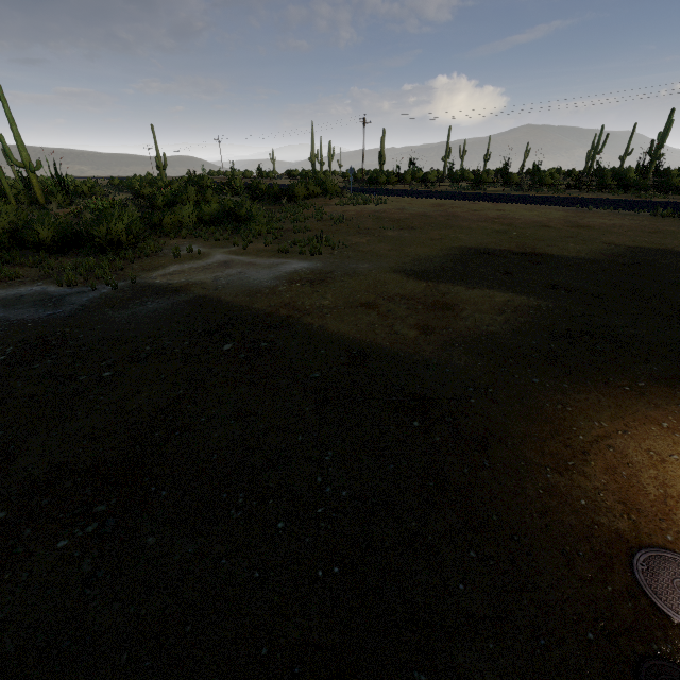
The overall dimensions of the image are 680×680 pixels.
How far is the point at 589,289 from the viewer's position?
363 inches

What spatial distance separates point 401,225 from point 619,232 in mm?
10293

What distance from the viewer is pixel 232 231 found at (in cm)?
1909

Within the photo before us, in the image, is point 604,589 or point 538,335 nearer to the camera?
point 604,589

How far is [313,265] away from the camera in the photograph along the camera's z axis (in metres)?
12.2

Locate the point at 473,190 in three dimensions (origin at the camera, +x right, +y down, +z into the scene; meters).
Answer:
(14.67, -16.42, 37.41)

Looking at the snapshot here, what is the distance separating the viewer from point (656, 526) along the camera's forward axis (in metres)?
3.11

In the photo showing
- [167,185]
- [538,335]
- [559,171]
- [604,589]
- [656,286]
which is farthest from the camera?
[559,171]

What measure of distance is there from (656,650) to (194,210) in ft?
77.4

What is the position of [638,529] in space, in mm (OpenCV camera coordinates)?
(2693, 1714, 3072)

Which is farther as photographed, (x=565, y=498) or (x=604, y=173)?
(x=604, y=173)

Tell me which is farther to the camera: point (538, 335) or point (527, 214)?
point (527, 214)

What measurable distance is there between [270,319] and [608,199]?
32.0m

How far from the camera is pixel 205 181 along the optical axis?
144 feet

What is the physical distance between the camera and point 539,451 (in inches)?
158

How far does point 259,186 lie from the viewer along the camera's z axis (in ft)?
112

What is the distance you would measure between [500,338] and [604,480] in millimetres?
3573

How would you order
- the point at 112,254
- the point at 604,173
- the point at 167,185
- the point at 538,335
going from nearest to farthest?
the point at 538,335 → the point at 112,254 → the point at 167,185 → the point at 604,173

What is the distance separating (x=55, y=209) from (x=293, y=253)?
94.8 ft

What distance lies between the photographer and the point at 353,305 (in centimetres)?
866

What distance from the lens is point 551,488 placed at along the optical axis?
3.53m

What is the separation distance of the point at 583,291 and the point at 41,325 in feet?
44.4

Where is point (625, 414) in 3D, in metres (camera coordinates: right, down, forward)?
(3.79, 0.99, 4.52)
